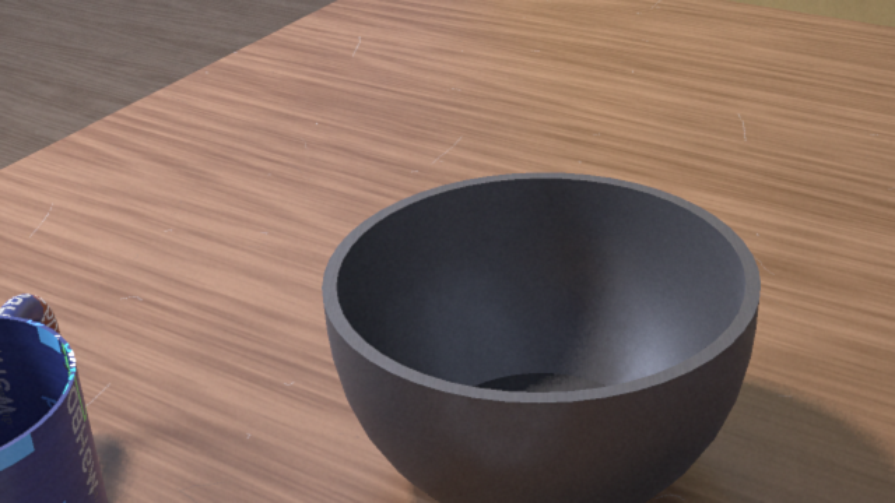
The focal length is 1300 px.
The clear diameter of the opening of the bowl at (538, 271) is 123 millimeters.
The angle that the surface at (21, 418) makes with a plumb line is 0 deg.
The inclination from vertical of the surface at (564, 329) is 32 deg.
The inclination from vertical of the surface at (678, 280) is 10 deg.
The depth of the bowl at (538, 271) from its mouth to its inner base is 66 millimeters.
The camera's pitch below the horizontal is 30 deg.
